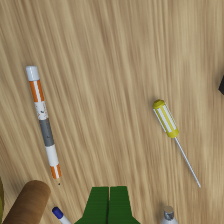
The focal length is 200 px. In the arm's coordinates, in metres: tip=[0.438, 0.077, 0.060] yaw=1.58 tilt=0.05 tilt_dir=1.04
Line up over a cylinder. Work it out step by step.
Cylinder: pixel (29, 204)
Spot straight below the gripper: (110, 130)
Offset right in the picture ≈ -0.082 m
Offset up in the picture ≈ -0.060 m
Picture right, in the arm's axes = (cos(yaw), sin(yaw)) = (cos(1.58), sin(1.58)) = (-0.009, 1.000)
Picture up, in the arm's axes = (-sin(yaw), cos(yaw)) = (-1.000, -0.009)
Move = offset right * picture right + offset up * picture up = -0.082 * (-0.009, 1.000) + (-0.060) * (-1.000, -0.009) = (0.061, -0.081) m
New position = tip + move = (0.438, 0.077) + (0.061, -0.081) = (0.499, -0.004) m
Distance to move = sqrt(0.061^2 + (-0.081)^2) = 0.101 m
Lined up before the move (within 0.02 m)? 0.101 >= 0.02, so no
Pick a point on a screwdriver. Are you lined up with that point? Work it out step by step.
Screwdriver: pixel (170, 128)
Spot straight below the gripper: (110, 130)
Offset right in the picture ≈ 0.061 m
Offset up in the picture ≈ 0.006 m
Picture right, in the arm's axes = (cos(yaw), sin(yaw)) = (cos(1.58), sin(1.58)) = (-0.009, 1.000)
Picture up, in the arm's axes = (-sin(yaw), cos(yaw)) = (-1.000, -0.009)
Move = offset right * picture right + offset up * picture up = 0.061 * (-0.009, 1.000) + 0.006 * (-1.000, -0.009) = (-0.007, 0.061) m
New position = tip + move = (0.438, 0.077) + (-0.007, 0.061) = (0.431, 0.138) m
Distance to move = sqrt((-0.007)^2 + 0.061^2) = 0.061 m
Lined up (within 0.02 m)? 0.061 >= 0.02, so no
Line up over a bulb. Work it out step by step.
Bulb: pixel (168, 216)
Spot straight below the gripper: (110, 130)
Offset right in the picture ≈ 0.066 m
Offset up in the picture ≈ -0.108 m
Picture right, in the arm's axes = (cos(yaw), sin(yaw)) = (cos(1.58), sin(1.58)) = (-0.009, 1.000)
Picture up, in the arm's axes = (-sin(yaw), cos(yaw)) = (-1.000, -0.009)
Move = offset right * picture right + offset up * picture up = 0.066 * (-0.009, 1.000) + (-0.108) * (-1.000, -0.009) = (0.107, 0.067) m
New position = tip + move = (0.438, 0.077) + (0.107, 0.067) = (0.545, 0.144) m
Distance to move = sqrt(0.107^2 + 0.067^2) = 0.126 m
Lined up before the move (within 0.02 m)? 0.126 >= 0.02, so no
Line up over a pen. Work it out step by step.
Pen: pixel (44, 121)
Spot straight below the gripper: (110, 130)
Offset right in the picture ≈ -0.064 m
Offset up in the picture ≈ 0.018 m
Picture right, in the arm's axes = (cos(yaw), sin(yaw)) = (cos(1.58), sin(1.58)) = (-0.009, 1.000)
Picture up, in the arm's axes = (-sin(yaw), cos(yaw)) = (-1.000, -0.009)
Move = offset right * picture right + offset up * picture up = -0.064 * (-0.009, 1.000) + 0.018 * (-1.000, -0.009) = (-0.017, -0.064) m
New position = tip + move = (0.438, 0.077) + (-0.017, -0.064) = (0.421, 0.013) m
Distance to move = sqrt((-0.017)^2 + (-0.064)^2) = 0.066 m
Lined up before the move (within 0.02 m)? 0.066 >= 0.02, so no
